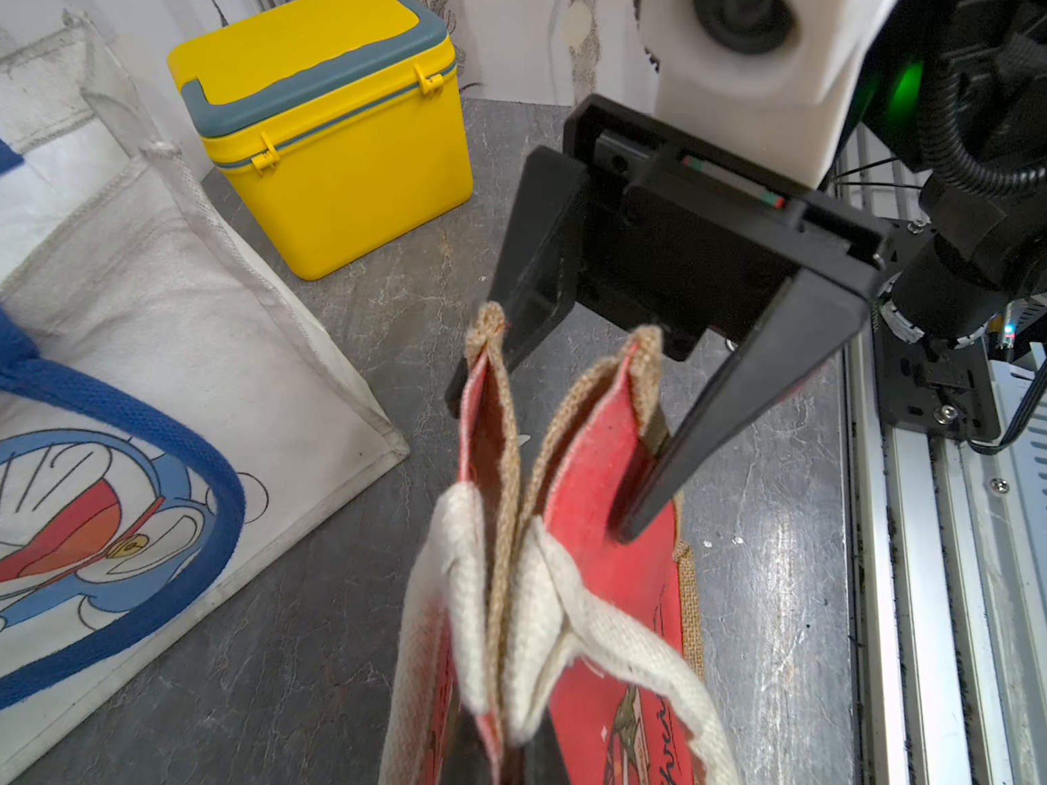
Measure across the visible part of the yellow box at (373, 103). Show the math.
Actual size ≈ 19.1 cm
Opposite edges: (224, 173), (456, 66)
Size in the image = √((456 − 224)² + (173 − 66)²) = 255 px
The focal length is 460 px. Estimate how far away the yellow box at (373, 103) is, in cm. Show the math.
Distance from the camera = focal length × actual size ÷ size in the image = 460 × 19.1 ÷ 255 = 34.5 cm
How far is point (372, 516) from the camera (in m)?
0.316
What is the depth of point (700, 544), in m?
0.293
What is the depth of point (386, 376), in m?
0.359
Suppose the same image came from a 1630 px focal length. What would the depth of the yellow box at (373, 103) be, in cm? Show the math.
Distance from the camera = focal length × actual size ÷ size in the image = 1630 × 19.1 ÷ 255 = 122.1 cm
